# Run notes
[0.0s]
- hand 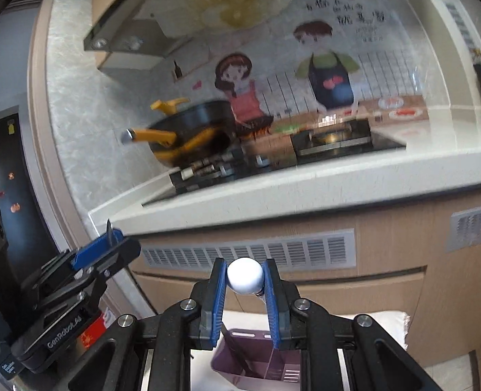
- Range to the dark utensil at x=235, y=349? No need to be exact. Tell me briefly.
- Around 0.29 metres.
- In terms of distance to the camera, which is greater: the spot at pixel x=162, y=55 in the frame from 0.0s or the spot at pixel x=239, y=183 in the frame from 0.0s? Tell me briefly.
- Farther: the spot at pixel x=162, y=55 in the frame from 0.0s
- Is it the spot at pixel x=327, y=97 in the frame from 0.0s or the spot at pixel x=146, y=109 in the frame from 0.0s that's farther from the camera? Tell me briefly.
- The spot at pixel x=146, y=109 in the frame from 0.0s, it's more distant.
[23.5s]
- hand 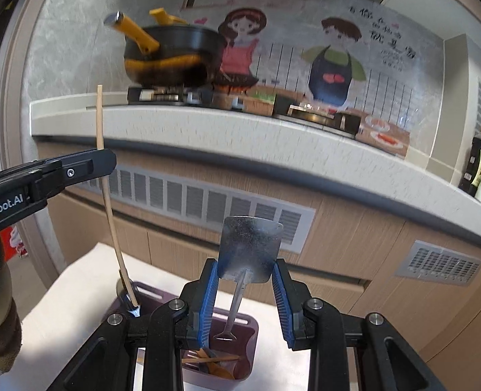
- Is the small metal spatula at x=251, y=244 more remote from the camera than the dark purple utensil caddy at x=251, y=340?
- nope
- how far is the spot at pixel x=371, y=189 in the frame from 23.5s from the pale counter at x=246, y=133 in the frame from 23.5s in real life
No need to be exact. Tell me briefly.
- About 0.17 metres, straight-line.
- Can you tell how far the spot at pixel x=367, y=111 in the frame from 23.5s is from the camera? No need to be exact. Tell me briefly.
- The camera is 0.66 metres from the spot at pixel x=367, y=111 in the frame from 23.5s.
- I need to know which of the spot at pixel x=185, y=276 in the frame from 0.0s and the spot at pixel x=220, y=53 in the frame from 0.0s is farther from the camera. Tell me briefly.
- It's the spot at pixel x=220, y=53 in the frame from 0.0s.
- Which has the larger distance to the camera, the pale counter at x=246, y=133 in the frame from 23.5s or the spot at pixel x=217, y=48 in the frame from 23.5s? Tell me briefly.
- I think the spot at pixel x=217, y=48 in the frame from 23.5s.
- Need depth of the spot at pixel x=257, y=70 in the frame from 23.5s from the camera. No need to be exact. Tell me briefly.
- Roughly 0.72 metres.
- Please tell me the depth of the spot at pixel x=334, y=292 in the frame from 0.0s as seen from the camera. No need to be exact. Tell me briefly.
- It's 0.35 metres away.
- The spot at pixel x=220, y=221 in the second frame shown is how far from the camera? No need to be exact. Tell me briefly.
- It's 0.33 metres away.
